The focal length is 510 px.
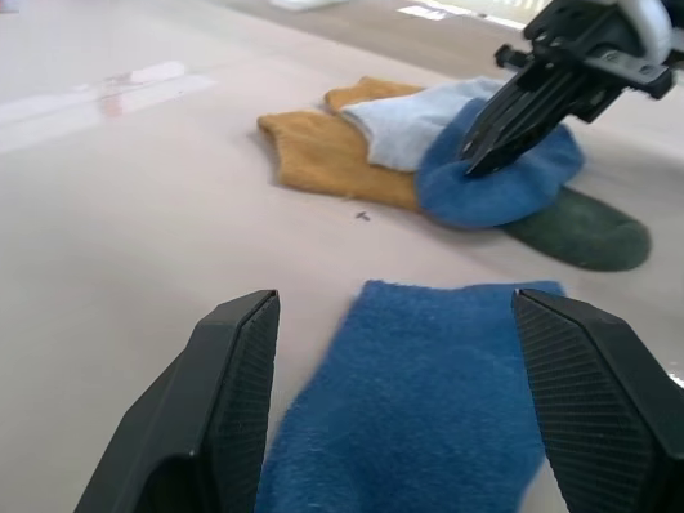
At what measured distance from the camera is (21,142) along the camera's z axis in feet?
0.88

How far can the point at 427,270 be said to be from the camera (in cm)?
22.6

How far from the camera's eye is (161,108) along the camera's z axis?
318 mm

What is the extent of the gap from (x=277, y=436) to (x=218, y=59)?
34.1cm

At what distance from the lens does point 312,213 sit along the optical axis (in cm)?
25.0

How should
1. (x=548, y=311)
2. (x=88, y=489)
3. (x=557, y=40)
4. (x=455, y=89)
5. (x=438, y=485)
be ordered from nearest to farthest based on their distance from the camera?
(x=88, y=489), (x=548, y=311), (x=438, y=485), (x=557, y=40), (x=455, y=89)

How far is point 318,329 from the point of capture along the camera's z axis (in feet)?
0.62

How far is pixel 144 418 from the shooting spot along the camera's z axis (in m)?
0.07

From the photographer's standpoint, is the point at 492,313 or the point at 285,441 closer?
the point at 285,441

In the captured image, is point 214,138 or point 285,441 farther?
point 214,138

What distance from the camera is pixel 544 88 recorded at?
258 mm

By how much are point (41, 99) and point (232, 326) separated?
304 millimetres

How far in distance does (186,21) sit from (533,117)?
14.17 inches

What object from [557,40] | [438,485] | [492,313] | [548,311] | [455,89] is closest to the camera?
[548,311]

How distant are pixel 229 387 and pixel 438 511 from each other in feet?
0.28

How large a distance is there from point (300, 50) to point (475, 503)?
1.342ft

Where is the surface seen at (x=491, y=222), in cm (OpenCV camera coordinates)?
(7.4, -1.7, 25.1)

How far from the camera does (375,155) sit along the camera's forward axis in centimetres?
28.6

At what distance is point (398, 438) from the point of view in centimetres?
14.2

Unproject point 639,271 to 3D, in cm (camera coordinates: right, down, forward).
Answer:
(15.0, 0.7, 25.0)

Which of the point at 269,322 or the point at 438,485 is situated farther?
the point at 438,485

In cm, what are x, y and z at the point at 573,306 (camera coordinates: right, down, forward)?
(4.0, 0.9, 8.6)

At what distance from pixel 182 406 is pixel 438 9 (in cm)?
71.1
